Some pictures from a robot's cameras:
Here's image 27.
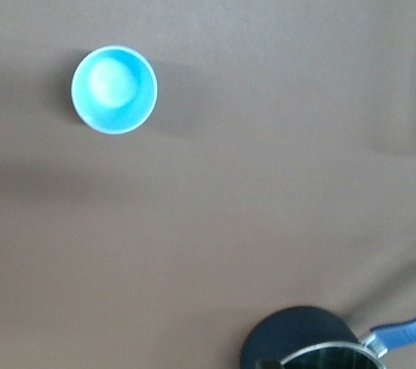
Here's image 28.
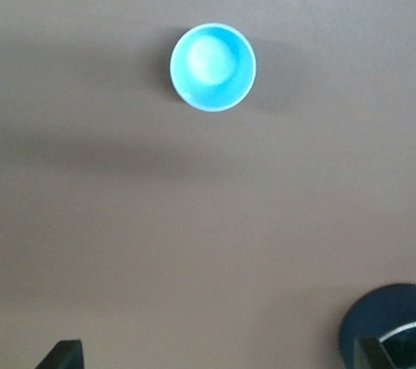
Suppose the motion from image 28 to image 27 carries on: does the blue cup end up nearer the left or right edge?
left
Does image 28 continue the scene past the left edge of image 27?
yes
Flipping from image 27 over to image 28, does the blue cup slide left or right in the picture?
right
